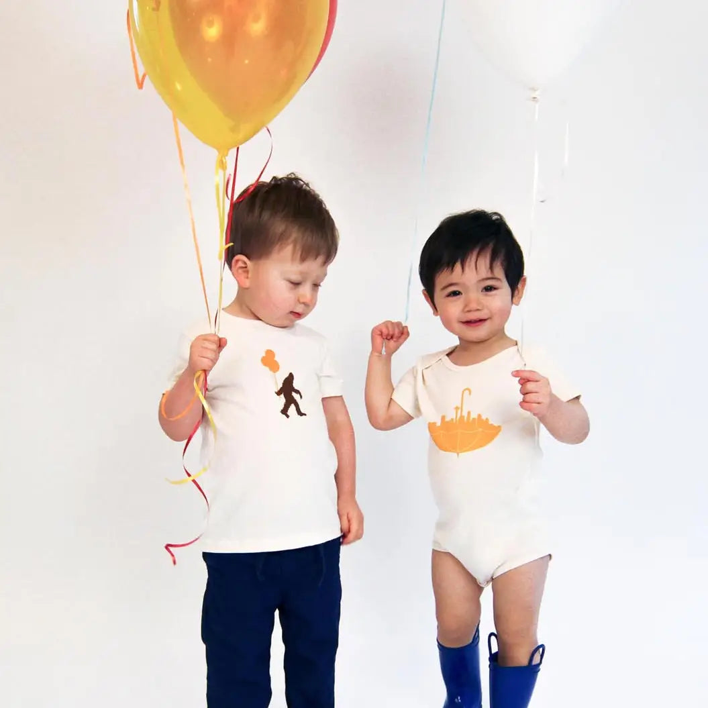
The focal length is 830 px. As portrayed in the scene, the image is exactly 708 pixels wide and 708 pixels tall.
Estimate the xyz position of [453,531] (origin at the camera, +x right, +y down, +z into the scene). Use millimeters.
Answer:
(163, 289, 1358)

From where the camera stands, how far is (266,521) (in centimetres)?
126

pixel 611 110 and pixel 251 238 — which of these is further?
pixel 611 110

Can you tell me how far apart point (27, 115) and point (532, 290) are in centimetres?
113

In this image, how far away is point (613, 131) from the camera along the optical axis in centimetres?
185

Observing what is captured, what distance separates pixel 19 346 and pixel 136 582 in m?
0.55

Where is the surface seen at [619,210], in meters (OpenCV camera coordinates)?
(0.59, -0.32, 1.84)

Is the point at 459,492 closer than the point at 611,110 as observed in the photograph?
Yes

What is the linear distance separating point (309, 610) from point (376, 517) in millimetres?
559

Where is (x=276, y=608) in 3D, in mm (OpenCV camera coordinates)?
(-124, 405, 1324)

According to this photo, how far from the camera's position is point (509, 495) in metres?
1.34

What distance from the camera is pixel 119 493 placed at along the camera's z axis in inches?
69.6

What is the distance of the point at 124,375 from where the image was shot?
1754 mm

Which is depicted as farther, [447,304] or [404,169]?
[404,169]

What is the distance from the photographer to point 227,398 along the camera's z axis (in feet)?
4.28

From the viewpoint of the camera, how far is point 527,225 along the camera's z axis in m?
1.84

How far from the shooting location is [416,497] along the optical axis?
73.7 inches

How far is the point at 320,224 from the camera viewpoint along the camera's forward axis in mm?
1333

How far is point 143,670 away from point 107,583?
0.64 feet

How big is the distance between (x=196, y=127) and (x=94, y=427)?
779 mm

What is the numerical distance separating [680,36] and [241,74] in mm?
1146
